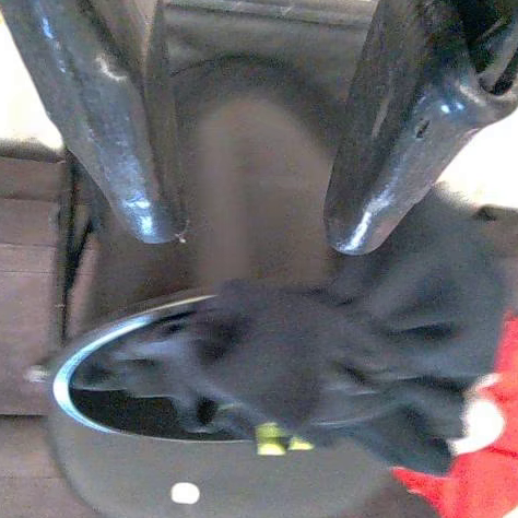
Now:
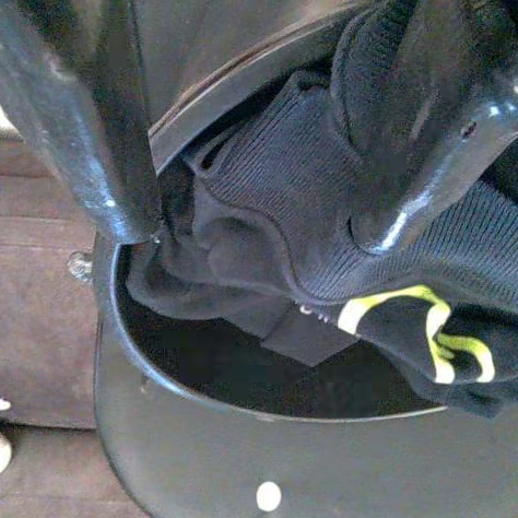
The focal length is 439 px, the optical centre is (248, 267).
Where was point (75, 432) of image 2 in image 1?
[25, 419]
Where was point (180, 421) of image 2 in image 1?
[111, 443]
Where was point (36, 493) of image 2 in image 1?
out of view
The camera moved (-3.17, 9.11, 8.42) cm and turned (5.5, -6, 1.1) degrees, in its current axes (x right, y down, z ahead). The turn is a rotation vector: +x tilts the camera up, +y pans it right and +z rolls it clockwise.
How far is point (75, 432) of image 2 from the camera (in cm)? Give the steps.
In image 1: (25, 419)
Lens distortion: small
With the camera's turn undone = (25, 419) rotated by (-5.5, 6, -1.1) degrees = (76, 463)
Disparity in y = 463 − 432 = 31 px
Pixels from centre = 463 − 267 = 196 px
Depth = (focal length × move down − pixels from centre × move ahead) / disparity = (439 × 9.11 − 196 × 8.42) / 31 = (3999.29 − 1650.32) / 31 = 2348.97 / 31 = 75.8 cm
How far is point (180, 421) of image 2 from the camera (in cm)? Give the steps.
In image 1: (111, 443)
Lens distortion: small
With the camera's turn undone = (111, 443) rotated by (-5.5, 6, -1.1) degrees = (159, 491)
Disparity in y = 491 − 421 = 70 px
Pixels from centre = 491 − 267 = 224 px
Depth = (focal length × move down − pixels from centre × move ahead) / disparity = (439 × 9.11 − 224 × 8.42) / 70 = (3999.29 − 1886.08) / 70 = 2113.21 / 70 = 30.2 cm
